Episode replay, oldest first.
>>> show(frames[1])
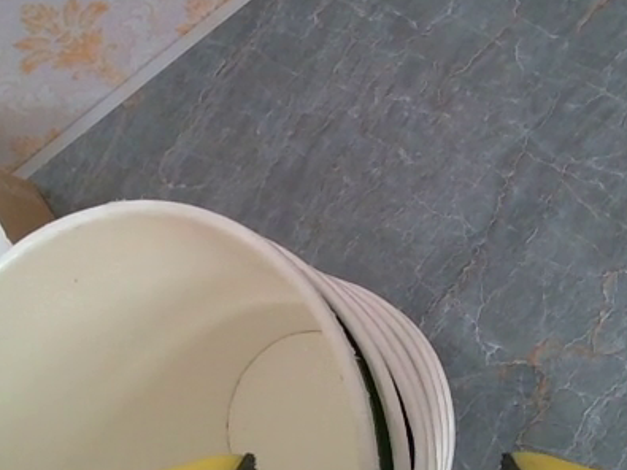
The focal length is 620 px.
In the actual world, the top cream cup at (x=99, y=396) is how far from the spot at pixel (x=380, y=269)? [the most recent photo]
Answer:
0.183 metres
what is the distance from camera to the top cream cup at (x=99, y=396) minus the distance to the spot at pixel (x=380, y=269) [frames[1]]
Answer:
-0.161 metres
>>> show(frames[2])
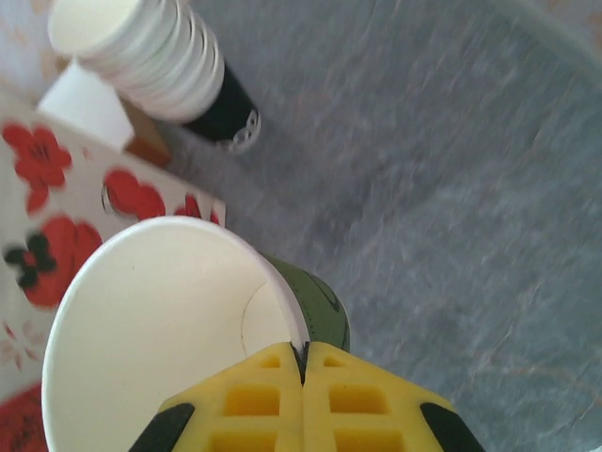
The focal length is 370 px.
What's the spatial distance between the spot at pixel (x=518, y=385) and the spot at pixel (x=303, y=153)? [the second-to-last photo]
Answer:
0.164 metres
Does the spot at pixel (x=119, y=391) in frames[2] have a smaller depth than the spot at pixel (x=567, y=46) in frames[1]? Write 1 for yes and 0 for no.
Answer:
1
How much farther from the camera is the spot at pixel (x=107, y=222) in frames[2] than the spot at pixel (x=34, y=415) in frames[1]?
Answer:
0.103 metres
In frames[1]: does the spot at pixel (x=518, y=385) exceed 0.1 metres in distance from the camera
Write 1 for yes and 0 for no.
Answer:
1
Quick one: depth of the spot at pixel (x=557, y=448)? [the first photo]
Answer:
0.266 metres
